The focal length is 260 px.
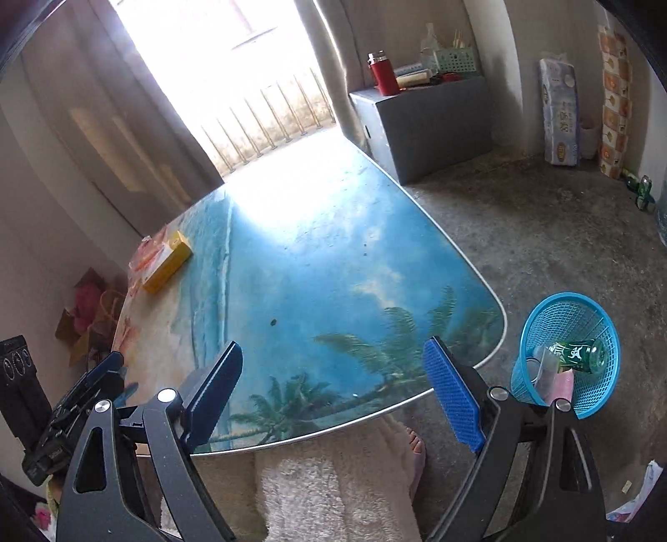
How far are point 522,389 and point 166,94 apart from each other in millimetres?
1506

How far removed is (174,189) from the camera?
1092 millimetres

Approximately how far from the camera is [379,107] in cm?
79.9

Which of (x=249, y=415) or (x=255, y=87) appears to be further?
(x=255, y=87)

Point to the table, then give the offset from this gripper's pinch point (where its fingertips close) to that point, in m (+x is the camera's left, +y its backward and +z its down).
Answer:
(317, 267), offset (0.014, -0.150, -0.045)

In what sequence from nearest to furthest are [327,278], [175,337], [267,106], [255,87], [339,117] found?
[327,278] → [175,337] → [339,117] → [255,87] → [267,106]

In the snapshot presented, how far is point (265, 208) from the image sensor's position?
1.338 ft

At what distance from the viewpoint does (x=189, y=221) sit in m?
0.53

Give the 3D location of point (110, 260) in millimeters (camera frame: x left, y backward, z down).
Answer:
(1108, -943, -77)

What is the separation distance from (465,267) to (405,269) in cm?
5.7

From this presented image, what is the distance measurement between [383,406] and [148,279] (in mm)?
432

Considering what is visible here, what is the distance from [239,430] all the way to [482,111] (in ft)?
4.39

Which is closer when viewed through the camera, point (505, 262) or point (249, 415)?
point (249, 415)

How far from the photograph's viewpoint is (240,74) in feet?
4.95

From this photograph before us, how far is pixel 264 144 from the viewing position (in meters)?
2.07

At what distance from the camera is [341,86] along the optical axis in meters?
1.02

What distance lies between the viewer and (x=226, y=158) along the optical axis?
2099mm

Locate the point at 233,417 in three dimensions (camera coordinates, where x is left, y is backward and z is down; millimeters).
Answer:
(91, -205, 134)

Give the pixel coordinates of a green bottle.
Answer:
(577, 357)
